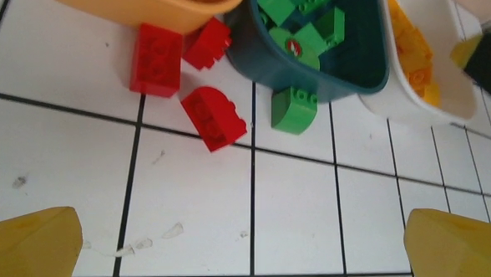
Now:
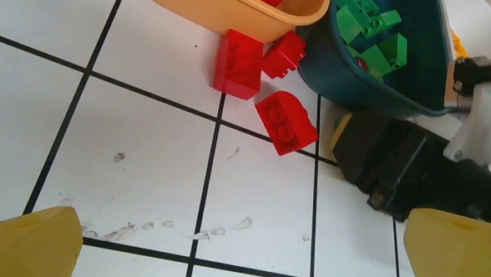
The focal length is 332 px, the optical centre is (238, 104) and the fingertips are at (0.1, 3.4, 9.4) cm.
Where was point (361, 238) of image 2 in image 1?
[303, 223]
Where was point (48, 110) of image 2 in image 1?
out of view
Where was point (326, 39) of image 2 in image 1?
[250, 26]
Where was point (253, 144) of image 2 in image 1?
[180, 144]
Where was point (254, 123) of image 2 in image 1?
[180, 121]
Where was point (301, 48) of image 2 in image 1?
[226, 35]
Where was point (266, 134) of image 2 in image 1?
[195, 131]
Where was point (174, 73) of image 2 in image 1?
[81, 78]
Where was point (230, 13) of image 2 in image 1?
[139, 7]
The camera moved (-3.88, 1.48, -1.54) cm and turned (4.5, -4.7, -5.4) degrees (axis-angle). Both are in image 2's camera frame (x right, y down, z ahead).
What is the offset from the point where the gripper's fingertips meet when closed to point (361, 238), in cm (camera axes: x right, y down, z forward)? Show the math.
Match in image 1: (303, 223)
Lens distortion: small
Corrected for the turn = (303, 223) rotated by (-4.5, 4.7, 5.4) degrees = (321, 263)
Disparity in x = 321 - 361 = -40 px
Pixels from centre = 321 - 238 = 83 px
Depth = (focal length × move right - pixels from centre × move ahead) / disparity = (332 × (-3.88) - 83 × (-1.54)) / (-40) = (-1288.16 - (-127.82)) / (-40) = -1160.34 / (-40) = 29.0 cm
Right of the camera ≈ 10.9 cm
Down from the camera ≈ 11.8 cm
Offset = (right, down, depth) - fingertips = (10.9, 11.8, 29.0) - (0.1, 3.4, 9.4) = (10.8, 8.4, 19.6) cm
Between the fingers? no
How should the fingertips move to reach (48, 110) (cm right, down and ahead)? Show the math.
Match in image 1: out of view, so can't triangulate
Estimated depth ≈ 19.9 cm
Right of the camera = (x - centre x) × depth / focal length = (48 - 238) × 19.9 / 332 = -11.4 cm
Down from the camera = (y - centre y) × depth / focal length = (110 - 104) × 19.9 / 332 = 0.4 cm
Offset = (right, down, depth) - fingertips = (-11.4, 0.4, 19.9) - (0.1, 3.4, 9.4) = (-11.5, -3.0, 10.5) cm
Between the fingers? no
